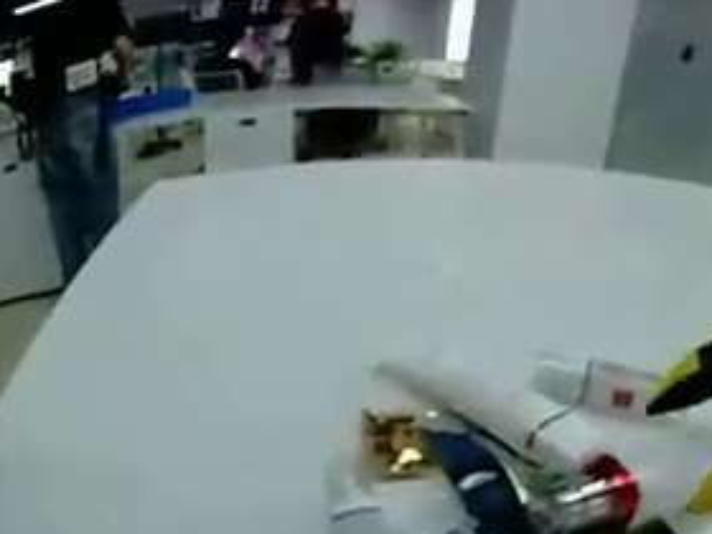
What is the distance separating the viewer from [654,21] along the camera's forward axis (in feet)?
9.61

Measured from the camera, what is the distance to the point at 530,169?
3.698 feet

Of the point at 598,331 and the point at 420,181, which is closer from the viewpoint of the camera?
the point at 598,331

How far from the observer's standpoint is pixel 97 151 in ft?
6.76

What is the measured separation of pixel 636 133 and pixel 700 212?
2.63m

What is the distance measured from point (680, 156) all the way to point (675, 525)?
324.9 cm

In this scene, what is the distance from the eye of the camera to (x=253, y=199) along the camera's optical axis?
0.88m

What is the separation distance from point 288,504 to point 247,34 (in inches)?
189.12

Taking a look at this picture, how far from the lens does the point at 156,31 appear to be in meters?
4.74

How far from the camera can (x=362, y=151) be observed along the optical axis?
10.896ft

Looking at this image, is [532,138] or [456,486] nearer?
[456,486]

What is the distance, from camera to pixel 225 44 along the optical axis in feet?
14.38

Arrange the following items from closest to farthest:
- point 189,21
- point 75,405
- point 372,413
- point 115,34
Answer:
point 372,413, point 75,405, point 115,34, point 189,21

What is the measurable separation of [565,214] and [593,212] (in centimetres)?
7.0

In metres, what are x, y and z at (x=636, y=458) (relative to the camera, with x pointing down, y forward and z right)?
(0.124, 0.307, 0.186)

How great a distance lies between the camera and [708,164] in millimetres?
2645

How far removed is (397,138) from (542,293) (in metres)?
3.21

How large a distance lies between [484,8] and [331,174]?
2.28 metres

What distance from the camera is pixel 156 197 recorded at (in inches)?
37.79

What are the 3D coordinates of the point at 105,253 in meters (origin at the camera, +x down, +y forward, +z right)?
(-0.041, 0.711, -0.356)

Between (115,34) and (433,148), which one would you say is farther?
(433,148)

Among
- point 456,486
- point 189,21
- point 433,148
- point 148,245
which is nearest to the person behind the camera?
point 456,486

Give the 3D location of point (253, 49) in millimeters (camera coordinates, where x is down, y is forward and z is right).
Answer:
(-1832, 4205, -929)
